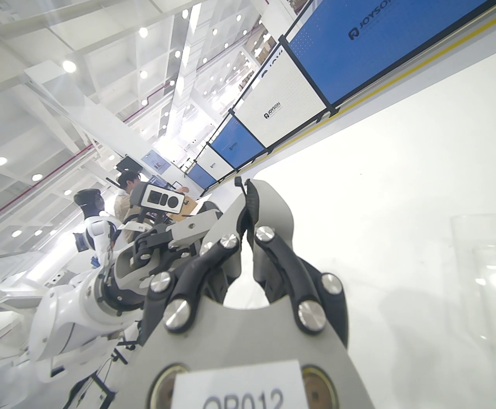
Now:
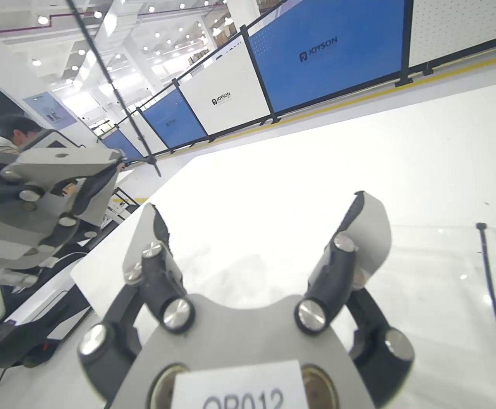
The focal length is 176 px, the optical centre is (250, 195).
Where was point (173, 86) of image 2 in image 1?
[230, 115]
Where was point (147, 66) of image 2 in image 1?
[208, 106]
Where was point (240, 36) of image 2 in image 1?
[280, 46]
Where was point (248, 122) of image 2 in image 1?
[303, 123]
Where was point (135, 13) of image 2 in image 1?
[195, 69]
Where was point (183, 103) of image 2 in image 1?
[240, 126]
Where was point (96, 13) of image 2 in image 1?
[171, 82]
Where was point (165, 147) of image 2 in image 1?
[231, 168]
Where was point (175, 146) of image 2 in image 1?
[239, 166]
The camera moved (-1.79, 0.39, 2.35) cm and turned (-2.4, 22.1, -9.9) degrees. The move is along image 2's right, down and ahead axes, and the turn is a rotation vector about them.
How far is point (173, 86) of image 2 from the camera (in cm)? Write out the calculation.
Match in image 1: (230, 115)
Lens distortion: small
Without the rotation = (230, 115) rotated by (2.4, -22.1, 9.9) degrees = (171, 87)
Shift in x = 171 - 173 = -2 px, too small to triangulate
Depth: about 269.5 cm
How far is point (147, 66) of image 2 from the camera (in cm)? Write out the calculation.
Match in image 1: (208, 106)
Lens distortion: small
Without the rotation = (208, 106) rotated by (2.4, -22.1, 9.9) degrees = (144, 66)
Shift in x = 144 - 147 = -3 px, too small to triangulate
Depth: about 554.1 cm
